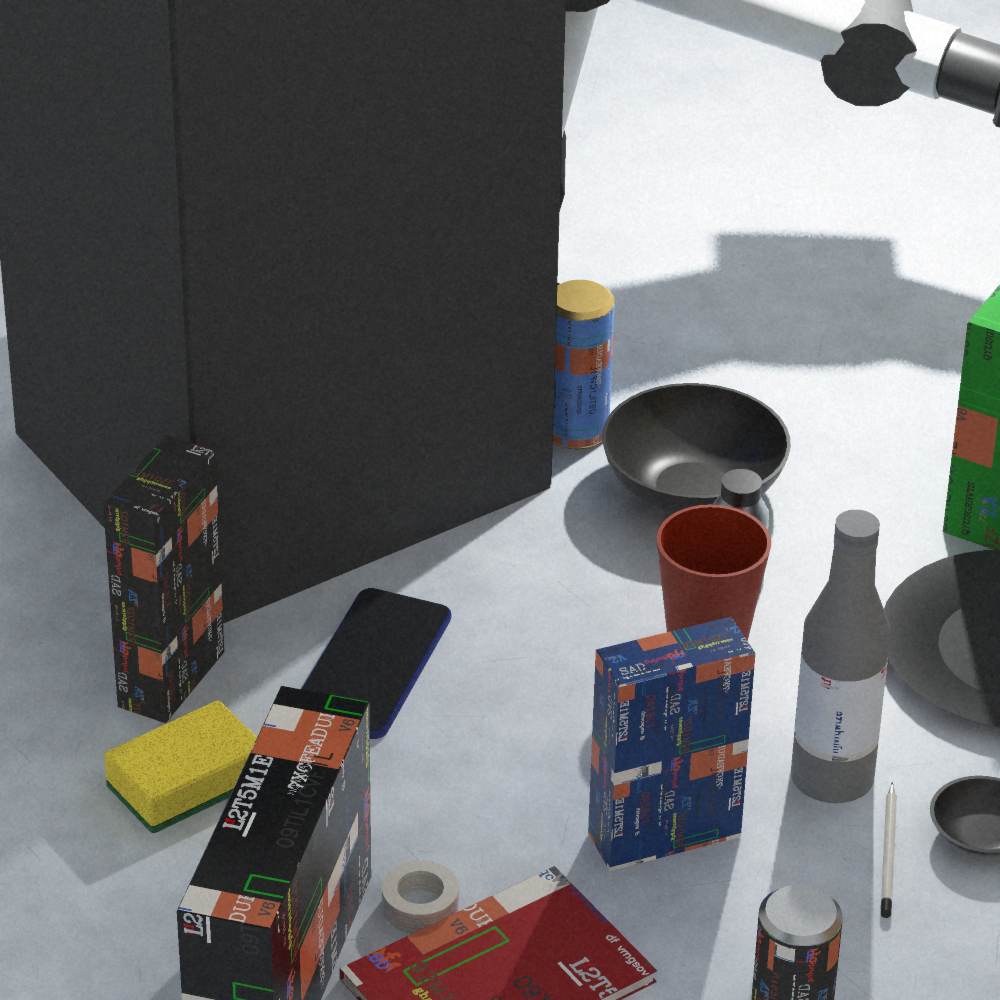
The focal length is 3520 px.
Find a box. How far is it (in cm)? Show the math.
Position in the image: (670, 742)
Edge pixels: (592, 740), (747, 747)
Apparent size = √((747 − 592)² + (747 − 740)²) = 155 px
Real size ≈ 10.8 cm
Distance from the camera = focal length × real size / apparent size = 3520 × 10.8 / 155 = 245.3 cm
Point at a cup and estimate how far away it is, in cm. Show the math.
Position in the image: (711, 565)
Edge pixels: (659, 564), (763, 576)
Apparent size = √((763 − 659)² + (576 − 564)²) = 105 px
Real size ≈ 7.6 cm
Distance from the camera = focal length × real size / apparent size = 3520 × 7.6 / 105 = 254.8 cm
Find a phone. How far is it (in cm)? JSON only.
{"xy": [380, 653], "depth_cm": 260.2}
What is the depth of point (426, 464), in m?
2.67
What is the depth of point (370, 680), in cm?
257.8
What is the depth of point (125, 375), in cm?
258.1
